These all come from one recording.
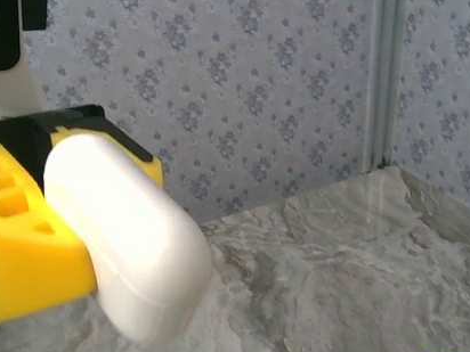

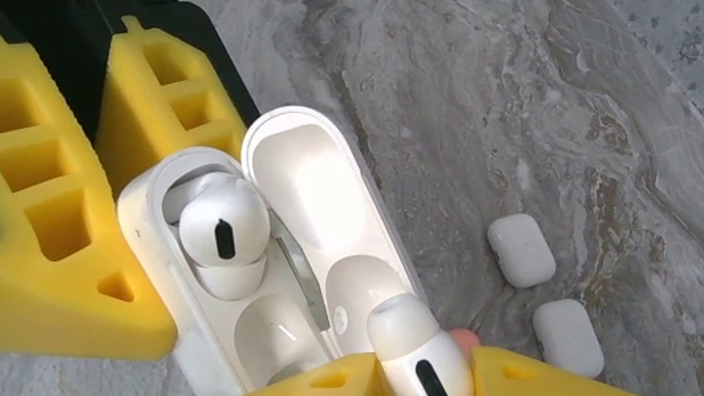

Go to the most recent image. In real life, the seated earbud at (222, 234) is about 2.3 cm long.
